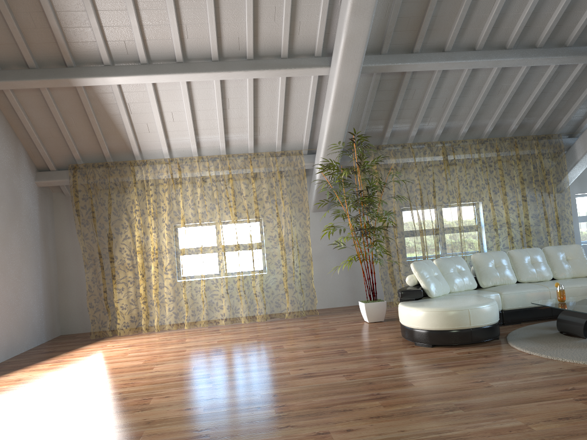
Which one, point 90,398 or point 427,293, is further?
point 427,293

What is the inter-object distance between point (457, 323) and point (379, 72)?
134 inches

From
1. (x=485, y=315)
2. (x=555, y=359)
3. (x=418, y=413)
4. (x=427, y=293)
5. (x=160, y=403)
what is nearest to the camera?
(x=418, y=413)

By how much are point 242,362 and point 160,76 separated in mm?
3495

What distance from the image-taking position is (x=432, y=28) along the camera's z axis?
632 centimetres

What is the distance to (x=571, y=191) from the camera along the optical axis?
30.5ft

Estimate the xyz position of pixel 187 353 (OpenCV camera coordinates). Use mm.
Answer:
(-1169, 1465, 5589)

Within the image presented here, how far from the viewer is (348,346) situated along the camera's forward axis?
17.0 feet

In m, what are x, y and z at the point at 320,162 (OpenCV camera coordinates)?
(0.40, -0.84, 7.51)

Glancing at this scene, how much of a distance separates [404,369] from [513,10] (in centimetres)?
472

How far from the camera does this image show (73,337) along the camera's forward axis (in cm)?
774

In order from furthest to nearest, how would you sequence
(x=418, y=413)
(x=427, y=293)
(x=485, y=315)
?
(x=427, y=293) > (x=485, y=315) > (x=418, y=413)

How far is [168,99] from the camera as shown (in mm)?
6797

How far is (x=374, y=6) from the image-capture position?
524 cm

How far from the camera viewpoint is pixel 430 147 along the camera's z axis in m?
12.9

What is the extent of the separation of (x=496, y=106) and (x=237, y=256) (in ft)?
47.9

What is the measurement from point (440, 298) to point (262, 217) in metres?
9.55

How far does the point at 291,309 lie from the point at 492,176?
6278 millimetres

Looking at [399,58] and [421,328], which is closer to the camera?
[421,328]

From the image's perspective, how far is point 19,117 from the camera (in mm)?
6637

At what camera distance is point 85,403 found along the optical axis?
386 centimetres

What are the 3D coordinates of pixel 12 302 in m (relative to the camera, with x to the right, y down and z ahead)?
(-3.57, 1.05, 6.47)
